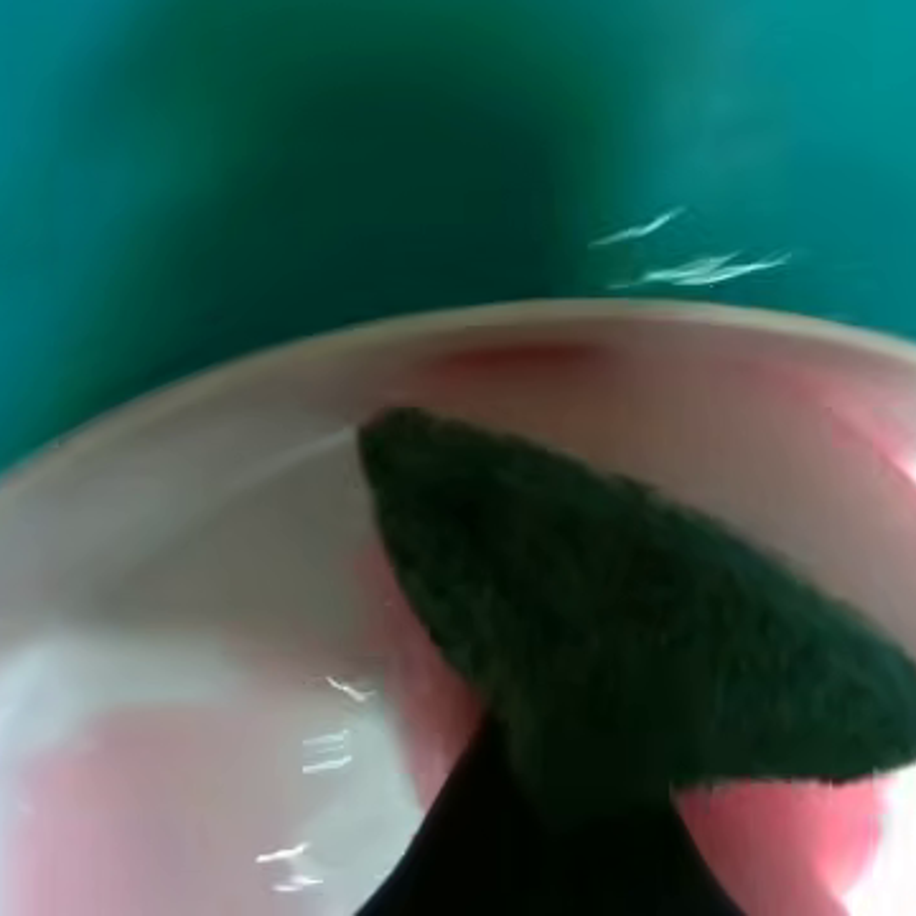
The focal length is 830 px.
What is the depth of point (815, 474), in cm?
9.0
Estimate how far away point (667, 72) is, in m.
0.08
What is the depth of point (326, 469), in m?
0.09
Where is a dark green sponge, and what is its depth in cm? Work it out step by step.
Position in the image: (675, 673)
Endpoints: (528, 790), (706, 517)
Apparent size = sqrt((706 - 528)^2 + (790 - 517)^2) = 326 px
Real size ≈ 3.3 cm
Depth = focal length * real size / apparent size = 830 * 3.3 / 326 = 8.4 cm
